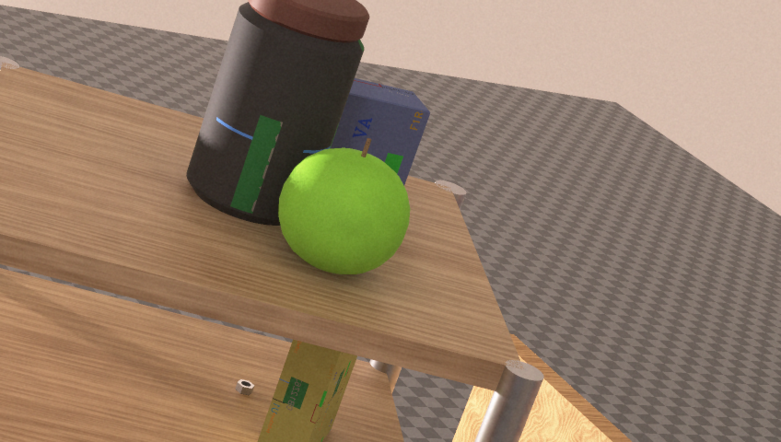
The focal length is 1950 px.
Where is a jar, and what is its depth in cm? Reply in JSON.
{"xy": [274, 100], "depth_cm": 104.2}
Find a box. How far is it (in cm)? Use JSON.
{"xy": [308, 394], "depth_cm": 108.9}
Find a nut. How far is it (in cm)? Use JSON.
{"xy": [244, 387], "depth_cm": 118.0}
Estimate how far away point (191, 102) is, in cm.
565.7
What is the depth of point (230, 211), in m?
1.067
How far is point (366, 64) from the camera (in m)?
6.689
